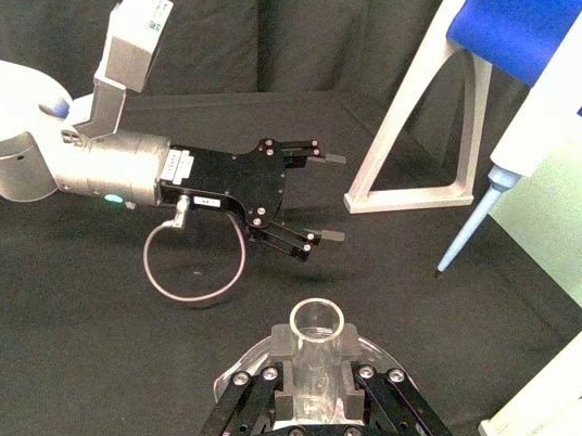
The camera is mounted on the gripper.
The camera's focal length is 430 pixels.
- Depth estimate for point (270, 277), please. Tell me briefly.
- Close to 16.4 inches.
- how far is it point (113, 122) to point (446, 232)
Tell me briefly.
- My estimate is 14.9 inches.
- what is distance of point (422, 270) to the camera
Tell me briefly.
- 17.6 inches or so.
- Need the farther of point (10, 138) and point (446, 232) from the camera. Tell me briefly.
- Looks like point (446, 232).
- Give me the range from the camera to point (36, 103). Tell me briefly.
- Estimated at 12.2 inches.
